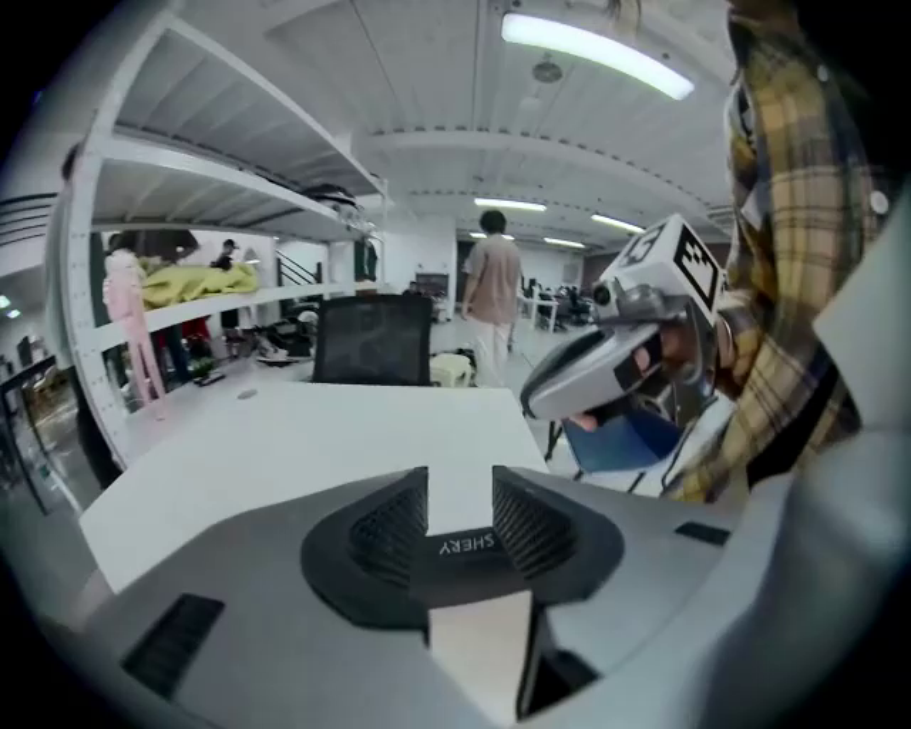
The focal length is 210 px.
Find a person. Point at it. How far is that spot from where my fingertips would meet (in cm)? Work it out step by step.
Where the fingertips would meet: pixel (474, 461), depth ≈ 11.0 cm
Person: pixel (496, 278), depth ≈ 157.3 cm
Forward = object depth − fingertip depth = 157.3 − 11.0 = 146.3 cm
Right of the fingertips ≈ 26.8 cm
Down from the fingertips ≈ -69.8 cm
Total distance = √(forward² + right² + down²) = √(146.3² + 26.8² + (-69.8)²) = 164.3 cm
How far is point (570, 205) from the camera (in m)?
3.477
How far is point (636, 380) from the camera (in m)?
0.113
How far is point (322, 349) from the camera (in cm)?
79.4
